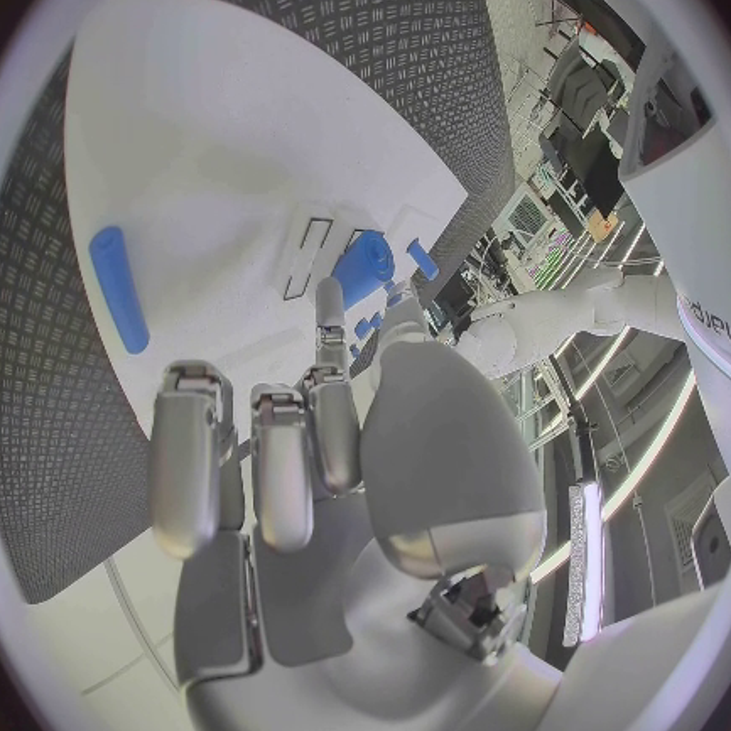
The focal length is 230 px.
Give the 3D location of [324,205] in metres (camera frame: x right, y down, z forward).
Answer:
(-0.026, -0.083, 0.130)

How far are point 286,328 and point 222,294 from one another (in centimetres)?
7.8

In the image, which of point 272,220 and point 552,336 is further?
point 552,336

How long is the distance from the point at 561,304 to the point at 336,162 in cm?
45.4

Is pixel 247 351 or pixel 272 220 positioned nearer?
pixel 272 220

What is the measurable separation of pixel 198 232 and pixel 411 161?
0.517 ft

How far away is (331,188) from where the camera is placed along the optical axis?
123 millimetres

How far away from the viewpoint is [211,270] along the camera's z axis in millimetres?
102

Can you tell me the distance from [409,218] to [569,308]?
376mm

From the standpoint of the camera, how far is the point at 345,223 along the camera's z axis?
0.14 meters

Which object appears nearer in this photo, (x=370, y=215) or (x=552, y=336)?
(x=370, y=215)

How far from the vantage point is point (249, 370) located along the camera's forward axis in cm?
19.3

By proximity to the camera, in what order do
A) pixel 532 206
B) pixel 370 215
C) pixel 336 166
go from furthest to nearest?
pixel 532 206
pixel 370 215
pixel 336 166

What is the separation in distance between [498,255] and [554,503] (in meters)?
3.01

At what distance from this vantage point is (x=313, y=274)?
0.531 ft

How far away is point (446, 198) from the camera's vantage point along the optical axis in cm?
23.9

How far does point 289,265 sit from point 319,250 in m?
0.02

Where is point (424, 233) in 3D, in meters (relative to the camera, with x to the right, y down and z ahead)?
(0.076, -0.136, 0.267)

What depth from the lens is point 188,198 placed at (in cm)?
6.9

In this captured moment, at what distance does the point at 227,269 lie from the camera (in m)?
0.11

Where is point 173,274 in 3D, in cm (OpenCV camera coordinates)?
(-9.6, -3.5, 8.5)

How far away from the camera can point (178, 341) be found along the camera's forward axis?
0.11m

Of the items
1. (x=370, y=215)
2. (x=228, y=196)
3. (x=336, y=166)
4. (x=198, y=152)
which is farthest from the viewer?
(x=370, y=215)
